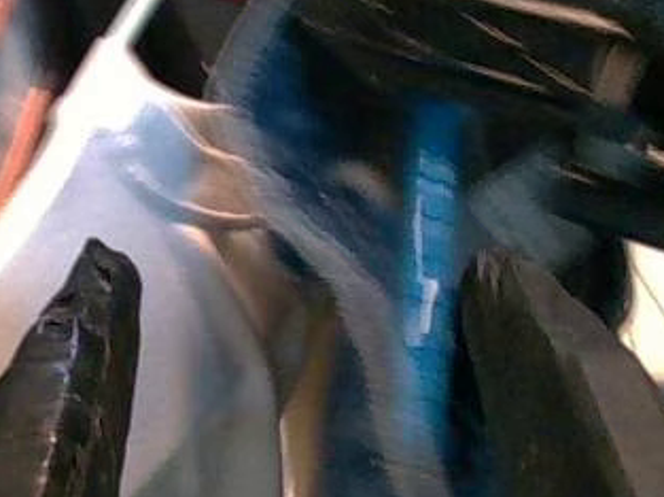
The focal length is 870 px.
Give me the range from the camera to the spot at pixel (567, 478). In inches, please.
Looks like 3.1 in.
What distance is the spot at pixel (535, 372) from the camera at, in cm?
Close to 8.7 cm.
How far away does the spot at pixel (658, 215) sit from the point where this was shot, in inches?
The depth is 7.0 in.
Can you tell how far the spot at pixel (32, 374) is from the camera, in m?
About 0.075 m from the camera.
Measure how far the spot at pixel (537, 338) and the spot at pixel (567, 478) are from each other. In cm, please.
It comes to 1.4 cm.
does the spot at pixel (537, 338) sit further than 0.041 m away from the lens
yes
